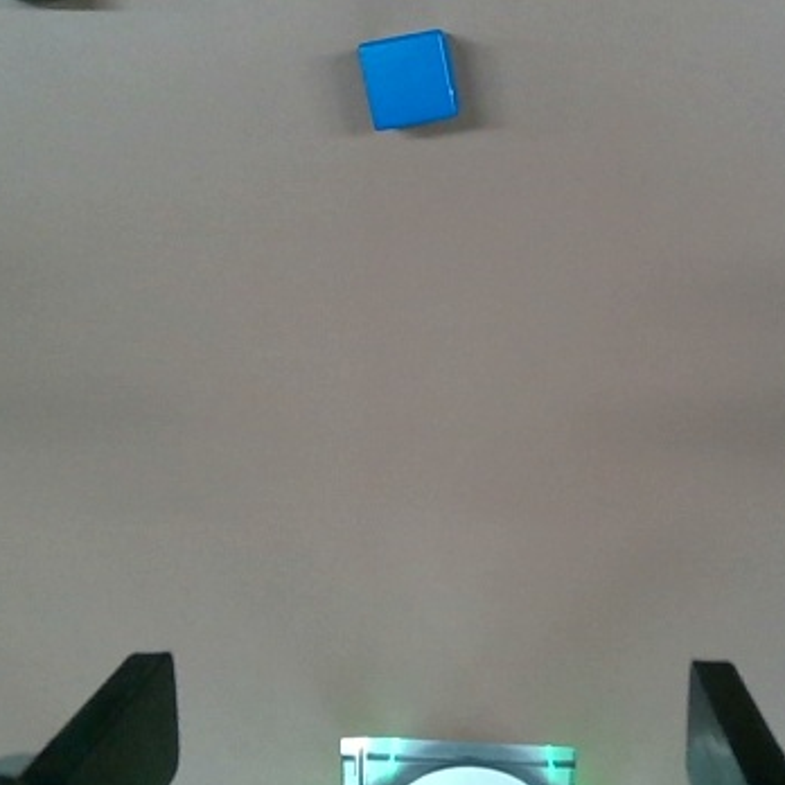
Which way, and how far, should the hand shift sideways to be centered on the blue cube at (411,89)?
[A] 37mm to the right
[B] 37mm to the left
B

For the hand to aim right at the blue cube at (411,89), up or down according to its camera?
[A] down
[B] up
B

